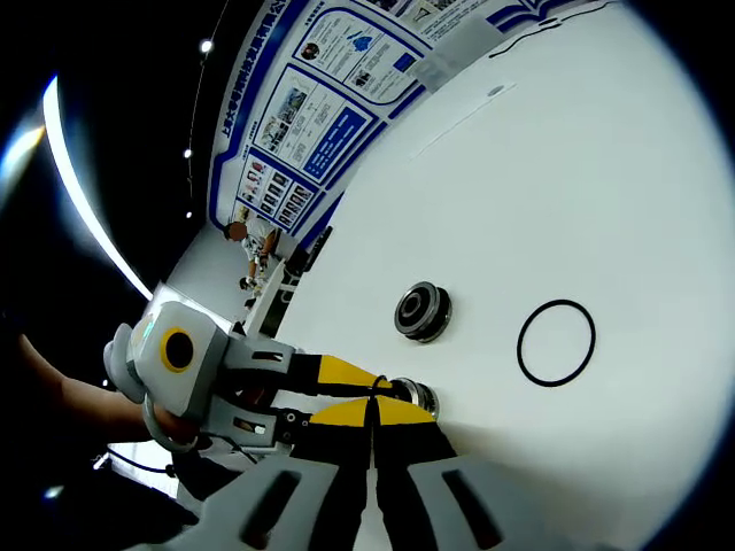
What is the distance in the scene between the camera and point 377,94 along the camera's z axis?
1654 mm

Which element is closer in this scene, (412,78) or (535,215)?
(535,215)

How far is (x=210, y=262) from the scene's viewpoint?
3925 mm

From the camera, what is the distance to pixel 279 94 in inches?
68.22

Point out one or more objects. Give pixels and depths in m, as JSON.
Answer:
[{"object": "held wheel", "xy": [414, 396], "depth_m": 0.126}]

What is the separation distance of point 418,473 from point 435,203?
26.7 centimetres

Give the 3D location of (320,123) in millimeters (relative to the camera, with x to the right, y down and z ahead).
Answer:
(-510, -1598, 2009)

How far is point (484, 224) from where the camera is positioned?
18.0 centimetres

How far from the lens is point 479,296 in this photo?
15.0 cm

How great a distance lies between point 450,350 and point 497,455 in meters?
0.075

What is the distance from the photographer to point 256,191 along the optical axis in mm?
3041

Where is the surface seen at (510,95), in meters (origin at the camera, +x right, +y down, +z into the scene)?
(0.209, -0.284, 0.238)

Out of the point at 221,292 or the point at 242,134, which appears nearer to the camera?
the point at 242,134

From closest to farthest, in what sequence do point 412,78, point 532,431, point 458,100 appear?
point 532,431, point 458,100, point 412,78

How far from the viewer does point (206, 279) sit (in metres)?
3.810

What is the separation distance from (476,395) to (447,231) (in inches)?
6.03

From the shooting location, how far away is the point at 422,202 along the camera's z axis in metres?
0.297

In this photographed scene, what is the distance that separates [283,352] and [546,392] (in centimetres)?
15.9
